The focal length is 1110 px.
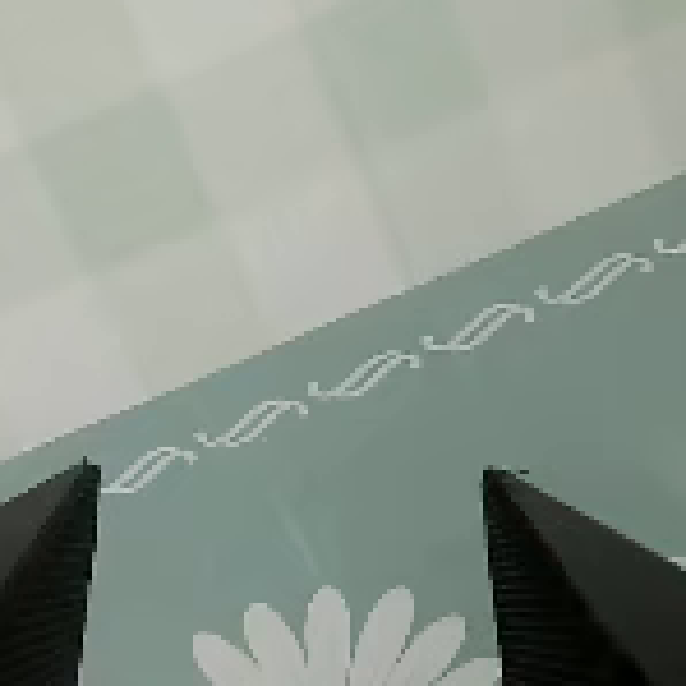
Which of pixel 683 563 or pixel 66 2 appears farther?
pixel 683 563

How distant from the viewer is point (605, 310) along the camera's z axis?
1.035 ft

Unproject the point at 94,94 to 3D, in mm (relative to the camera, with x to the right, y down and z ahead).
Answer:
(-65, -65, 285)

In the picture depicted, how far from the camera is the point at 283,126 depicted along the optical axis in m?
0.29

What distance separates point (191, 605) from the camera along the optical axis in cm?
32.8

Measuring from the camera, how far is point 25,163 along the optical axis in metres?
0.29

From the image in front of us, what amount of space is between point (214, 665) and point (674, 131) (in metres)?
0.20

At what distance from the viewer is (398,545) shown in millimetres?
329

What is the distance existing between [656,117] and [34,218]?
169 mm

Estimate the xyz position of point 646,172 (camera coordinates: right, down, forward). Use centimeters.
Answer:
(8.3, -4.7, 30.5)

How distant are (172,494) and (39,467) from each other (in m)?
0.04

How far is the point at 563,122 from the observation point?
0.30 meters

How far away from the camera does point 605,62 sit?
0.30m

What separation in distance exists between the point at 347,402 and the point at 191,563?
0.07m

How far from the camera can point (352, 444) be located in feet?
1.05

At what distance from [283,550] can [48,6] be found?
16.5 cm

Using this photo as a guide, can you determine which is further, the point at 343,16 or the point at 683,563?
the point at 683,563

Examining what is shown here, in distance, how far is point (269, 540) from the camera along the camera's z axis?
12.80 inches

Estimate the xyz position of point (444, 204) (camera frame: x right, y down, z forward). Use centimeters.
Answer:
(2.8, -3.8, 30.2)
